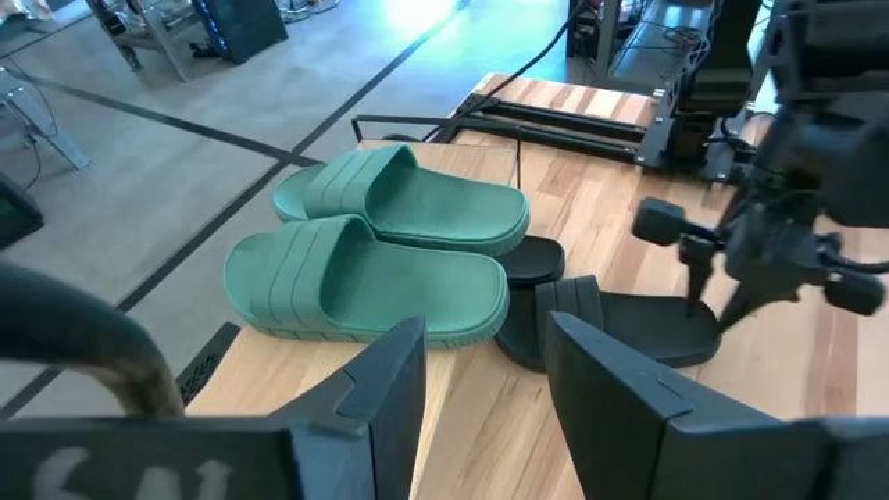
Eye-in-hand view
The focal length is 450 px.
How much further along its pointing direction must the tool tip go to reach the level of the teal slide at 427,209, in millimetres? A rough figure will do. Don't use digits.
Three hundred twenty-four millimetres.
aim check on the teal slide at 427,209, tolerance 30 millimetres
Nope.
